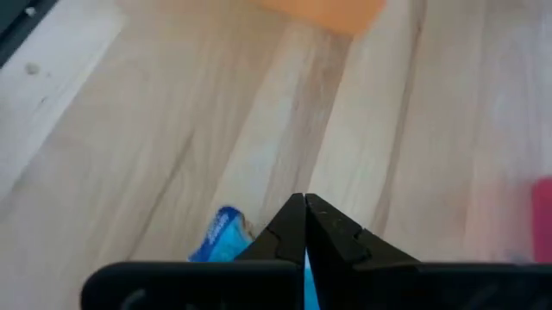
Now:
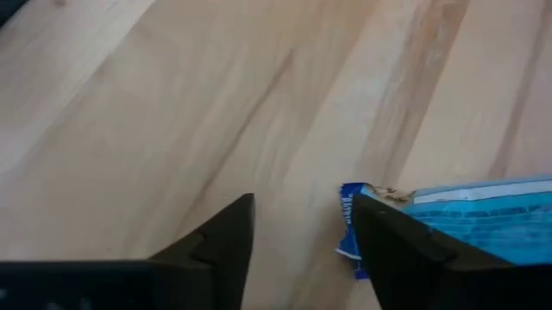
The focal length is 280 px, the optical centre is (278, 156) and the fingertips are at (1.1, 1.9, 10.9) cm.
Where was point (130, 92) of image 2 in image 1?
[48, 197]
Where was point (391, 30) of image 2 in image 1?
[279, 99]
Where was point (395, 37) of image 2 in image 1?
[283, 105]
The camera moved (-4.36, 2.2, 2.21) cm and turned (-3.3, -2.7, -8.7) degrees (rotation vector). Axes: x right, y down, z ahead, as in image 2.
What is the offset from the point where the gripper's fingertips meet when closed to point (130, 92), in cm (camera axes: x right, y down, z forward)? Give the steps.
Same point in image 1: (48, 197)
Lens distortion: small
With the camera's turn undone = (48, 197) rotated by (3.3, 2.7, 8.7) degrees = (68, 147)
Disparity in x = 68 - 130 = -62 px
Pixels from centre = 68 - 278 = -210 px
Depth = (focal length * move right - pixels from centre * move ahead) / disparity = (280 * (-4.36) - (-210) * 2.21) / (-62) = (-1220.8 - (-464.1)) / (-62) = -756.7 / (-62) = 12.2 cm
Right of the camera = (x - centre x) * depth / focal length = (130 - 278) * 12.2 / 280 = -6.4 cm
Down from the camera = (y - centre y) * depth / focal length = (92 - 156) * 12.2 / 280 = -2.8 cm
Offset = (right, down, depth) - fingertips = (-6.4, -2.8, 12.2) - (1.1, 1.9, 10.9) = (-7.5, -4.7, 1.3) cm
If I closed now, would that point be between the fingertips? no
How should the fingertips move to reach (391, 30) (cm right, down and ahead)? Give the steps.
Same point in image 1: (279, 99)
Lens distortion: small
With the camera's turn undone = (279, 99) rotated by (3.3, 2.7, 8.7) degrees = (302, 84)
Disparity in x = 302 - 391 = -89 px
Pixels from centre = 302 - 278 = 24 px
Depth = (focal length * move right - pixels from centre * move ahead) / disparity = (280 * (-4.36) - 24 * 2.21) / (-89) = (-1220.8 - 53.04) / (-89) = -1273.84 / (-89) = 14.3 cm
Right of the camera = (x - centre x) * depth / focal length = (391 - 278) * 14.3 / 280 = 5.8 cm
Down from the camera = (y - centre y) * depth / focal length = (30 - 156) * 14.3 / 280 = -6.4 cm
Offset = (right, down, depth) - fingertips = (5.8, -6.4, 14.3) - (1.1, 1.9, 10.9) = (4.7, -8.3, 3.4) cm
If I closed now, would that point be between the fingertips? no
